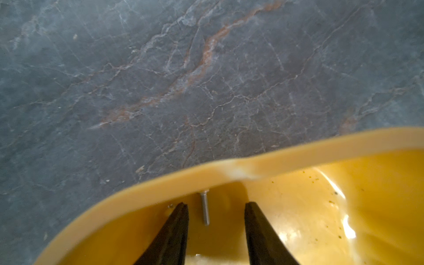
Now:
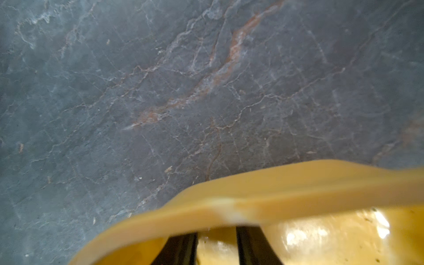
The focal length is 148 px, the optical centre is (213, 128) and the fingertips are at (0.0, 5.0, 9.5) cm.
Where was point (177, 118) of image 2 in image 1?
[150, 116]
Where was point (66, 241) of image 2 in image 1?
out of view
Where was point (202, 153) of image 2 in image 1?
[176, 150]
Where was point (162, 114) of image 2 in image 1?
[134, 112]
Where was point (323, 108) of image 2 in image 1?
[282, 108]
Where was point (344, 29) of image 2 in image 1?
[295, 44]
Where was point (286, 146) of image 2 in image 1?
[254, 141]
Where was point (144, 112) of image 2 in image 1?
[115, 110]
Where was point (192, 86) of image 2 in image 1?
[166, 86]
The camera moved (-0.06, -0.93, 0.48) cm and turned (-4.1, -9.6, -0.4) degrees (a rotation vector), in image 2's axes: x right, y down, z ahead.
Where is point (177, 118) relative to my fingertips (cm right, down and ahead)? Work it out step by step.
In image 1: (150, 116)
Lens distortion: small
With the camera's turn undone = (150, 116) rotated by (4.1, 9.6, 0.4) degrees = (177, 106)
Shift in y = 106 − 118 = -12 px
Pixels from centre = 106 − 128 = -22 px
Depth = (focal length × move down − pixels from centre × move ahead) ÷ shift = (148 × (-0.93) − (-22) × 0.48) ÷ (-12) = (-137.64 − (-10.56)) ÷ (-12) = -127.08 ÷ (-12) = 10.6 cm
Right of the camera = (x − centre x) × depth ÷ focal length = (177 − 213) × 10.6 ÷ 148 = -2.6 cm
Down from the camera = (y − centre y) × depth ÷ focal length = (118 − 128) × 10.6 ÷ 148 = -0.7 cm
Offset = (right, down, depth) − fingertips = (-2.6, -0.7, 10.6) − (0.0, 5.0, 9.5) = (-2.6, -5.7, 1.1) cm
Between the fingers? no
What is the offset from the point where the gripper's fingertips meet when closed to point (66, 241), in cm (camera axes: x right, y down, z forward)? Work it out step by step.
In image 1: out of view, so can't triangulate
Depth ≈ 12.6 cm
Right of the camera ≈ -12.5 cm
Down from the camera ≈ 9.0 cm
Offset = (right, down, depth) − fingertips = (-12.5, 9.0, 12.6) − (0.0, 5.0, 9.5) = (-12.5, 4.0, 3.1) cm
Between the fingers? no
